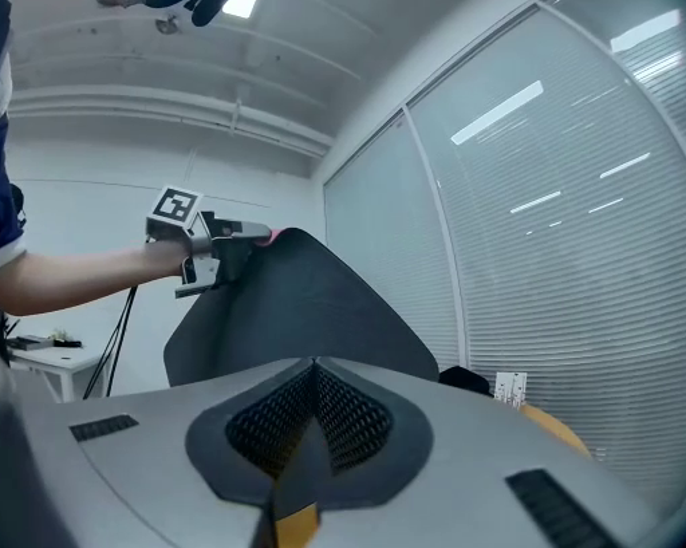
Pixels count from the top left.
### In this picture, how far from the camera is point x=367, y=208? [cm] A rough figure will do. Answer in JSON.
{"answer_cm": 135}

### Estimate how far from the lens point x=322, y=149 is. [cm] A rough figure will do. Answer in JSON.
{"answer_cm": 181}

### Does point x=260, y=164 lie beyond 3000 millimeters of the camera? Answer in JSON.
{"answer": false}

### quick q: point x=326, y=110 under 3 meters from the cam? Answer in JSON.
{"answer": true}

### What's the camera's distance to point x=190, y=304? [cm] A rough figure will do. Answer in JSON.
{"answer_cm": 123}

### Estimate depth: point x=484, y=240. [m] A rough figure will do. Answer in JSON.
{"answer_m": 0.75}

